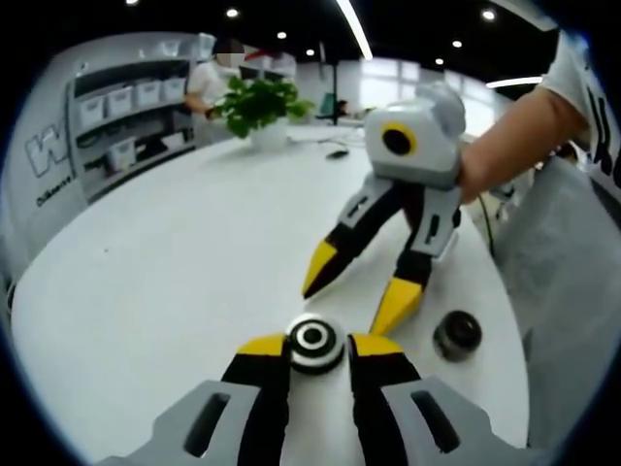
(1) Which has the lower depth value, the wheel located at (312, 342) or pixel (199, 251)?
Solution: The wheel located at (312, 342)
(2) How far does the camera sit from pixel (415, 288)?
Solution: 0.116 m
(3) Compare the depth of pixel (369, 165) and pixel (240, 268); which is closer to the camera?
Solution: Pixel (240, 268)
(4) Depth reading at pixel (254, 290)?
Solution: 0.181 m
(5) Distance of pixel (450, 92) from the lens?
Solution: 0.097 m
